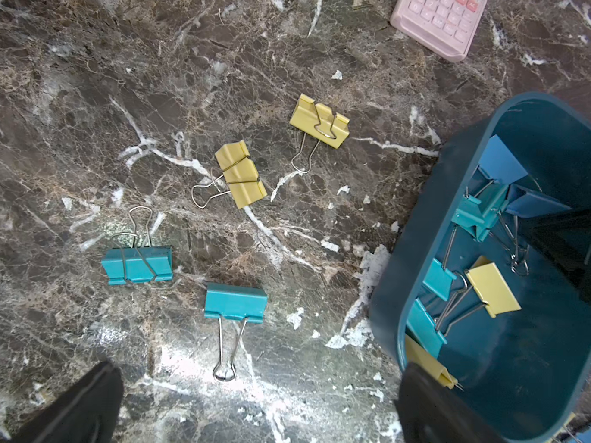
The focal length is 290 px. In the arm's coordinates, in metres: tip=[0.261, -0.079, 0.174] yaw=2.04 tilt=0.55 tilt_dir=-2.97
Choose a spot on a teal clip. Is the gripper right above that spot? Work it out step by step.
Teal clip: pixel (236, 303)
Spot straight below the gripper: (226, 289)
Offset right in the picture ≈ 0.009 m
Offset up in the picture ≈ -0.010 m
Picture right, in the arm's axes = (cos(yaw), sin(yaw)) = (cos(2.04), sin(2.04)) = (-0.452, 0.892)
Picture up, in the arm's axes = (-sin(yaw), cos(yaw)) = (-0.892, -0.452)
Move = offset right × picture right + offset up × picture up = 0.009 × (-0.452, 0.892) + (-0.010) × (-0.892, -0.452) = (0.005, 0.013) m
Target = tip + move = (0.261, -0.079) + (0.005, 0.013) = (0.266, -0.066) m
Length of the move = √(0.005² + 0.013²) = 0.014 m
Lined up (within 0.02 m)? 0.014 < 0.02, so yes
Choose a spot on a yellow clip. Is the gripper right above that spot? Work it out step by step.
Yellow clip: pixel (331, 132)
Spot straight below the gripper: (226, 289)
Offset right in the picture ≈ 0.081 m
Offset up in the picture ≈ 0.118 m
Picture right, in the arm's axes = (cos(yaw), sin(yaw)) = (cos(2.04), sin(2.04)) = (-0.452, 0.892)
Picture up, in the arm's axes = (-sin(yaw), cos(yaw)) = (-0.892, -0.452)
Move = offset right × picture right + offset up × picture up = 0.081 × (-0.452, 0.892) + 0.118 × (-0.892, -0.452) = (-0.142, 0.019) m
Target = tip + move = (0.261, -0.079) + (-0.142, 0.019) = (0.119, -0.060) m
Length of the move = √((-0.142)² + 0.019²) = 0.143 m
Lined up (within 0.02 m)? 0.143 ≥ 0.02, so no
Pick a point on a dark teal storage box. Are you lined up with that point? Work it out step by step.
Dark teal storage box: pixel (518, 358)
Spot straight below the gripper: (226, 289)
Offset right in the picture ≈ 0.259 m
Offset up in the picture ≈ -0.062 m
Picture right, in the arm's axes = (cos(yaw), sin(yaw)) = (cos(2.04), sin(2.04)) = (-0.452, 0.892)
Picture up, in the arm's axes = (-sin(yaw), cos(yaw)) = (-0.892, -0.452)
Move = offset right × picture right + offset up × picture up = 0.259 × (-0.452, 0.892) + (-0.062) × (-0.892, -0.452) = (-0.062, 0.259) m
Target = tip + move = (0.261, -0.079) + (-0.062, 0.259) = (0.199, 0.180) m
Length of the move = √((-0.062)² + 0.259²) = 0.266 m
Lined up (within 0.02 m)? 0.266 ≥ 0.02, so no
